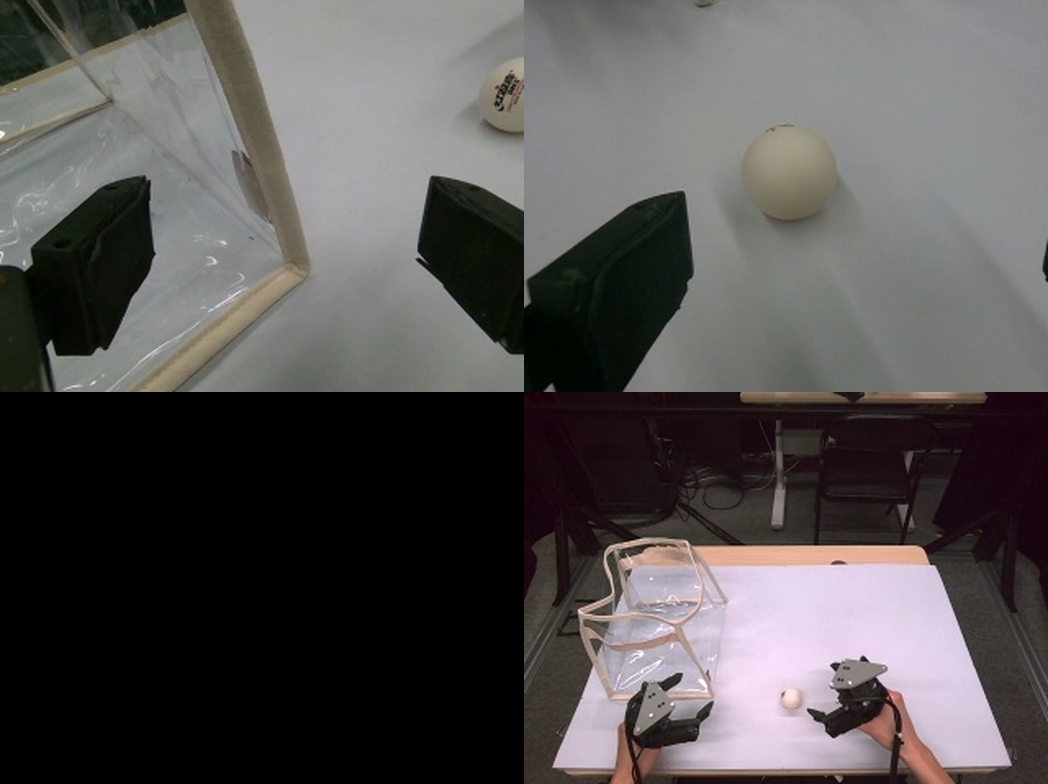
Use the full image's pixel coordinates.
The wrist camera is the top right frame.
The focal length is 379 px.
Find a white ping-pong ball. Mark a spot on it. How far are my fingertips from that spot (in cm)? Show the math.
Where the fingertips would meet: at (865, 205), depth ≈ 11.2 cm
White ping-pong ball: at (788, 170), depth ≈ 14.3 cm
Ahead = object depth - fingertip depth = 14.3 - 11.2 = 3.1 cm
Right of the fingertips ≈ -2.7 cm
Down from the fingertips ≈ -1.1 cm
Straight-line distance = √(ahead² + right² + down²) = √(3.1² + (-2.7)² + (-1.1)²) = 4.3 cm
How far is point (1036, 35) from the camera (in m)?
0.274
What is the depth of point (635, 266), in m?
0.067
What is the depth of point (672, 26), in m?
0.234
